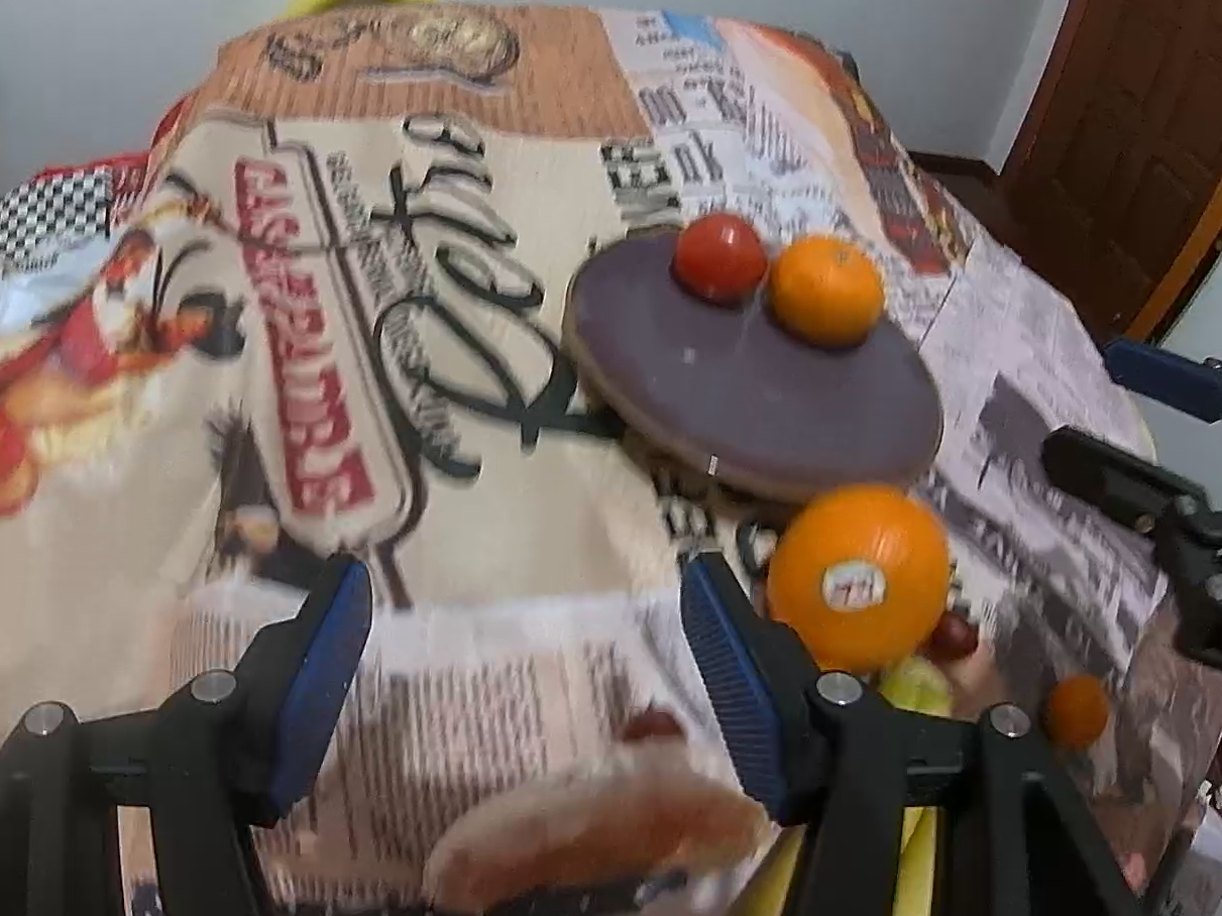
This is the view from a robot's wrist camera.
### narrower than 0.09 m, the glossy red tomato at (x=720, y=258)?
[1] No
[2] Yes
2

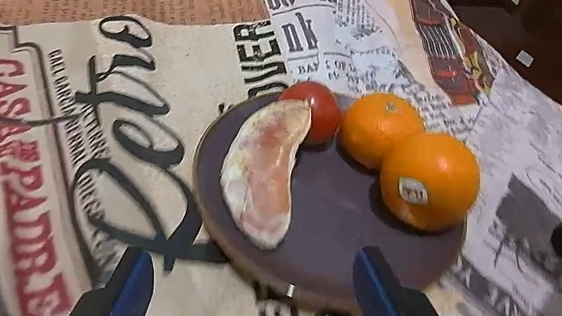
### narrower than 0.1 m, the peeled pomelo wedge?
[1] Yes
[2] No
1

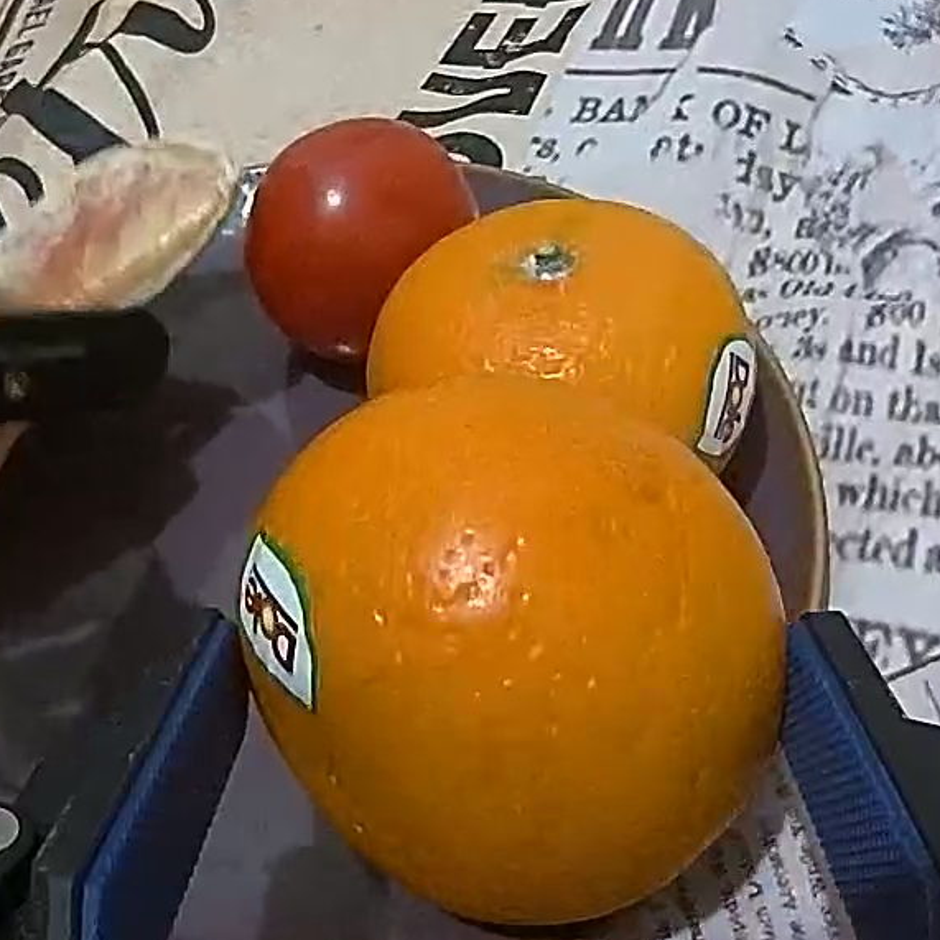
### narrower than 0.12 m, the dimpled orange mandarin at (x=537, y=603)?
[1] Yes
[2] No
1

